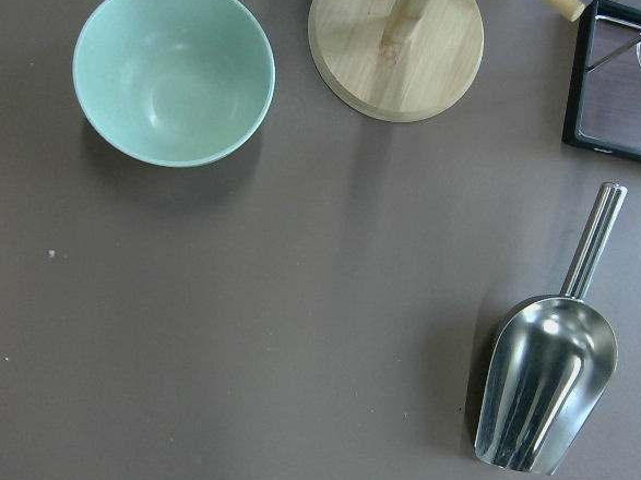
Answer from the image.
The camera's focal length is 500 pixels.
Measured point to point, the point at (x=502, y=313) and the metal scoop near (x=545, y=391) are 2.7 in apart.
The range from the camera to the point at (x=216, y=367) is 15.3 in.
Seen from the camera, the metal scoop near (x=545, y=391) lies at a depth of 15.4 in.
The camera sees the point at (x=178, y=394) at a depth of 15.1 in.
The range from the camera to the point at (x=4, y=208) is 15.1 in.
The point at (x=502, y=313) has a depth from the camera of 16.5 in.
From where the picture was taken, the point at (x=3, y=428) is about 14.5 in away.
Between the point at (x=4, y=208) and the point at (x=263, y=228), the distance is 7.6 in.
